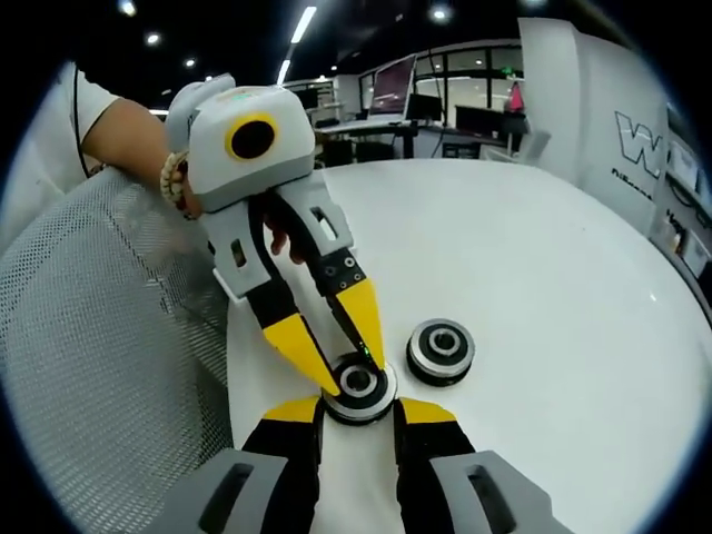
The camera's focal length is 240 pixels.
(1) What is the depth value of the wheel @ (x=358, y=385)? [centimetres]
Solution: 11.8 centimetres.
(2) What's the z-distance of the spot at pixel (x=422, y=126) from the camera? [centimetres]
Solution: 208.7 centimetres.
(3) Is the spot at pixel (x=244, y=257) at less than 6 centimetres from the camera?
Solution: No.
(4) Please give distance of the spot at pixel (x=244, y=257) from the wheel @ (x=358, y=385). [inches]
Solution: 3.7 inches.
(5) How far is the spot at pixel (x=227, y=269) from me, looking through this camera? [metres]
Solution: 0.111 metres.
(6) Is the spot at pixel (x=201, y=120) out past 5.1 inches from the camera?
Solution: No.
